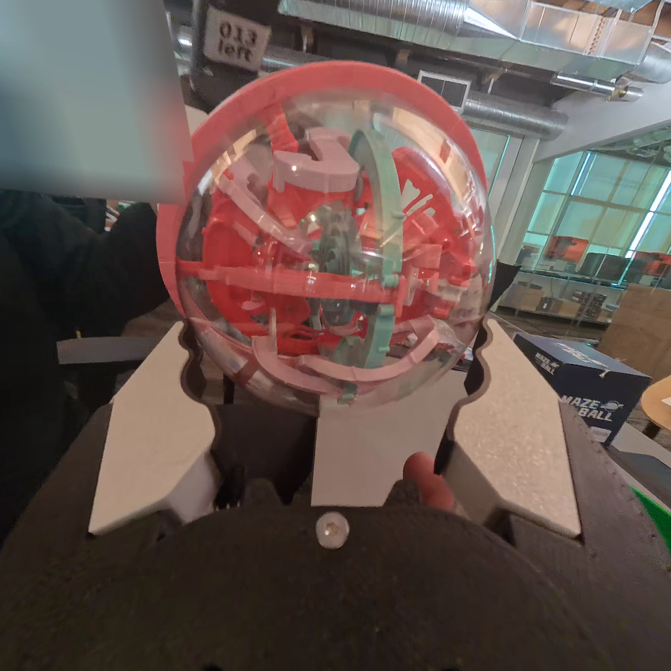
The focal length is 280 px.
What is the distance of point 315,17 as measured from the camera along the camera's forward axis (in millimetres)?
2597

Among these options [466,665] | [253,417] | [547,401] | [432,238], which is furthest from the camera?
[253,417]

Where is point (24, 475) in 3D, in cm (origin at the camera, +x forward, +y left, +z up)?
(23.3, 25.7, -11.6)

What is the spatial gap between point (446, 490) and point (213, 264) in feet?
0.428

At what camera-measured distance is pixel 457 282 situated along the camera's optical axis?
0.354 feet

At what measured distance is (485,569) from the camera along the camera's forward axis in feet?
0.147

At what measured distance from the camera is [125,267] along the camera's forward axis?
327mm

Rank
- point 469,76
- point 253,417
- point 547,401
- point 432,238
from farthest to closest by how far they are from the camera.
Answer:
point 469,76 → point 253,417 → point 432,238 → point 547,401

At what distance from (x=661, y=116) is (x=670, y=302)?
1.847 meters

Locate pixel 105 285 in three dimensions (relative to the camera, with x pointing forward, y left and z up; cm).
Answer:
(32.9, 27.0, 5.9)

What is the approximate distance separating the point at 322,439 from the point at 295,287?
16.03 inches

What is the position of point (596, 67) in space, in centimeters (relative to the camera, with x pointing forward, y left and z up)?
(264.8, -245.7, 251.7)

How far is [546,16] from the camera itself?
242.8cm

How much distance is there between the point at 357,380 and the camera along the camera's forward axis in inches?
4.38

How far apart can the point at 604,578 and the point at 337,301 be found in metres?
0.090

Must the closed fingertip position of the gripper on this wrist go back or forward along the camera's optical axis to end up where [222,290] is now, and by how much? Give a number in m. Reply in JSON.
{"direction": "back", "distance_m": 0.046}

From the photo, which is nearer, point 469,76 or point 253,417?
point 253,417

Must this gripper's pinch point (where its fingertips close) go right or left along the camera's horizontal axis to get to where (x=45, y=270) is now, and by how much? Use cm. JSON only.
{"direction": "left", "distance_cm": 30.6}

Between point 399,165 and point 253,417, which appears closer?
point 399,165

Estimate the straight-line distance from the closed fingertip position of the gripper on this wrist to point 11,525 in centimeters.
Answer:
30.5

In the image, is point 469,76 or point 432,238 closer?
point 432,238

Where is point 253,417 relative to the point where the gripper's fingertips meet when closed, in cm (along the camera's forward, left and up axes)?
(35.0, 14.7, -16.2)

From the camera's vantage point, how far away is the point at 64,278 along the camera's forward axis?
12.20 inches

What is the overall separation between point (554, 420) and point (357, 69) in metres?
0.122

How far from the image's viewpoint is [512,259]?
4.994 m

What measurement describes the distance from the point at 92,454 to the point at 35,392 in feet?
0.929

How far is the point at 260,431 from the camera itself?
1.572 feet
